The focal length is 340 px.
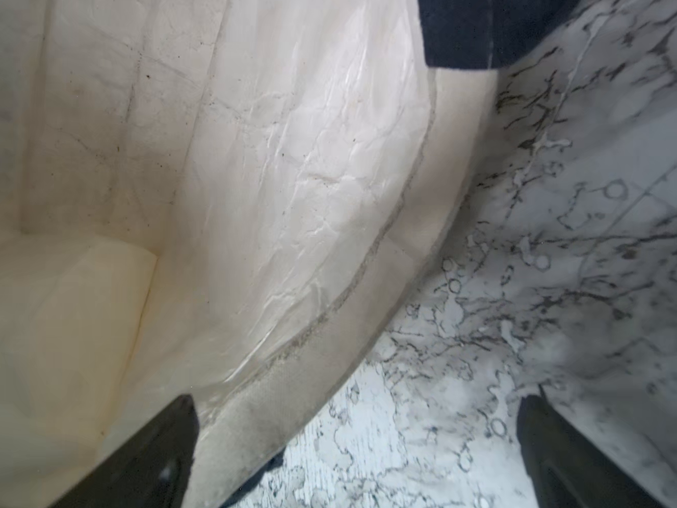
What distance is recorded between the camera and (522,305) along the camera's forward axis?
0.12m

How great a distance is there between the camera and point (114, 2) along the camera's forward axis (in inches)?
8.01

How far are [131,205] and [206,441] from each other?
0.17 metres

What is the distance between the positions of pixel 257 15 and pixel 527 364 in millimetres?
200

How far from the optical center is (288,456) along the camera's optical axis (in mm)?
214

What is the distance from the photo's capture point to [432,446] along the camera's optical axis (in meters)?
0.14

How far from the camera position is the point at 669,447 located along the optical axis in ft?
0.30

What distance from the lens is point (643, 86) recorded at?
0.09m

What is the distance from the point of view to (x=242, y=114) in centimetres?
20.0

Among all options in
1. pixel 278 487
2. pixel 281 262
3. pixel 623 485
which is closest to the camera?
pixel 623 485

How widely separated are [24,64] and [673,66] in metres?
0.31

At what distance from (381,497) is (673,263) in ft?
0.47

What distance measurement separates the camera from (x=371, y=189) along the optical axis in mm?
146

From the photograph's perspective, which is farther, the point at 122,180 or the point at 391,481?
the point at 122,180

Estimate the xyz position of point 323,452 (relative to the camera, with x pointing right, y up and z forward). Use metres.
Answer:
(-0.007, -0.098, 0.192)

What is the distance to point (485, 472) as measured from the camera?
0.13m

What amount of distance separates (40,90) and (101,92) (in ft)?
0.10

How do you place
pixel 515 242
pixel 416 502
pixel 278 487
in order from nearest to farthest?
pixel 515 242
pixel 416 502
pixel 278 487

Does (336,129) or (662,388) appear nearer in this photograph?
(662,388)

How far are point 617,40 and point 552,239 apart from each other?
61 millimetres

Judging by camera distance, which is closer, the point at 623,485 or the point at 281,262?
the point at 623,485

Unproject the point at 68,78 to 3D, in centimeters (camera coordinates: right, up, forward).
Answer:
(-16.7, 10.2, 21.6)

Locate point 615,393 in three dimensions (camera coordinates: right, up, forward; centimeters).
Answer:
(8.3, -3.8, 9.9)
